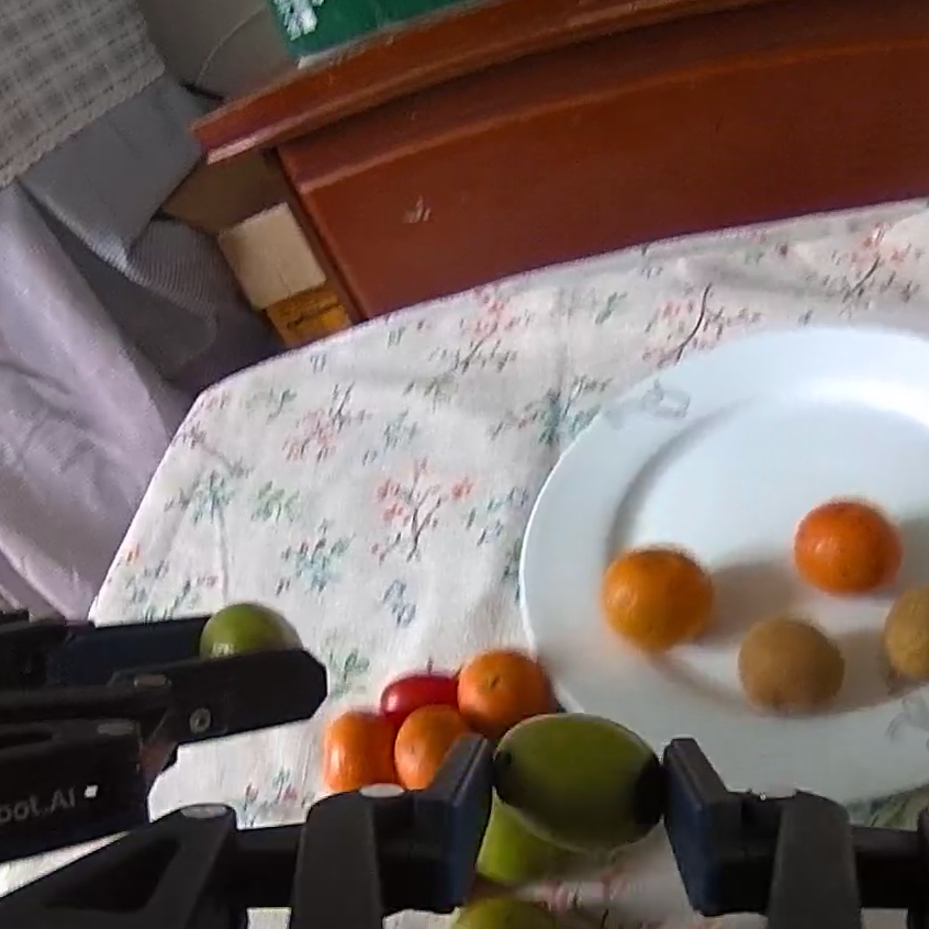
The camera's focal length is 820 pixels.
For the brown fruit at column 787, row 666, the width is 3.1 cm.
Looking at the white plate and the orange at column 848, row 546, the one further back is the white plate.
